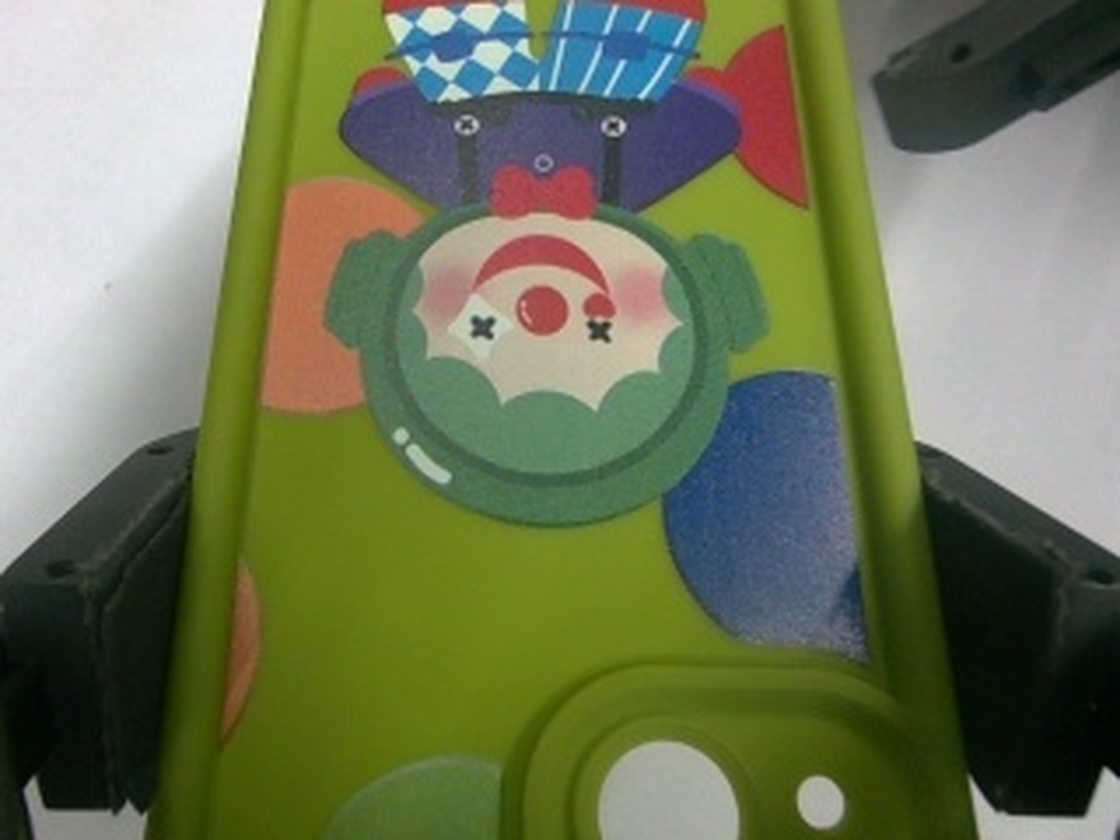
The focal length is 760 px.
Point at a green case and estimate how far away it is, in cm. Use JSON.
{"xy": [561, 621], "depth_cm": 7.1}
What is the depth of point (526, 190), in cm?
8.3
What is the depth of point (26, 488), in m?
0.15
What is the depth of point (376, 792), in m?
0.07
